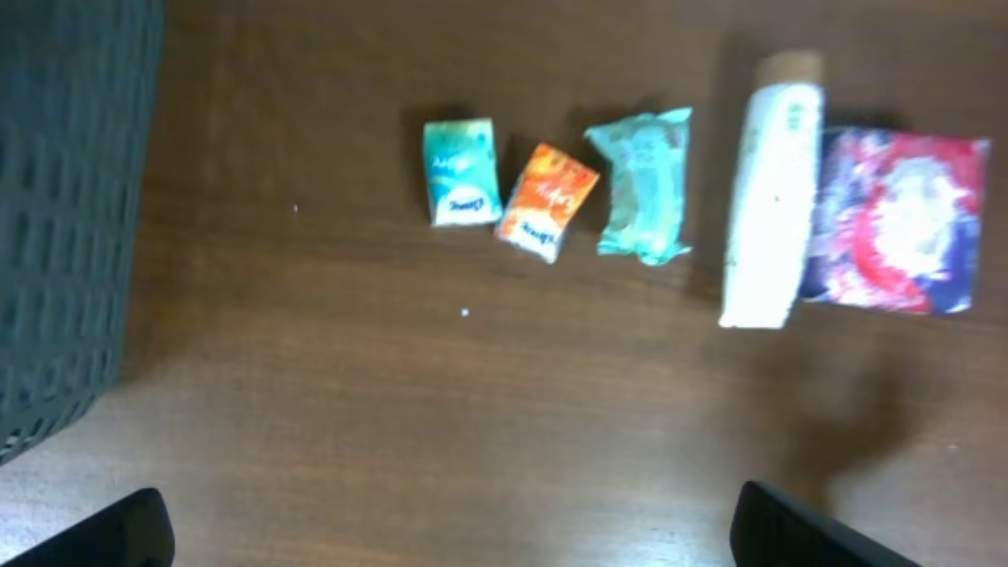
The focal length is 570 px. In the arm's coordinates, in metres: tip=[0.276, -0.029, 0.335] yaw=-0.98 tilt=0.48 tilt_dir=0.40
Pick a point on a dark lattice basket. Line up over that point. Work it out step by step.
Dark lattice basket: at (25, 72)
Spot straight below the gripper: (411, 367)
Error right in the picture ≈ -0.174 m
Error up in the picture ≈ 0.142 m
Picture right, in the arm's axes = (cos(yaw), sin(yaw)) = (cos(-0.98), sin(-0.98)) = (0.557, -0.830)
Picture up, in the arm's axes = (-sin(yaw), cos(yaw)) = (0.830, 0.557)
Move = error right × picture right + error up × picture up = -0.174 × (0.557, -0.830) + 0.142 × (0.830, 0.557) = (0.021, 0.224) m
Goal = tip + move = (0.276, -0.029) + (0.021, 0.224) = (0.297, 0.195) m
Length of the move = √(0.021² + 0.224²) = 0.225 m
Lined up before moving (within 0.02 m)? 0.225 ≥ 0.02, so no
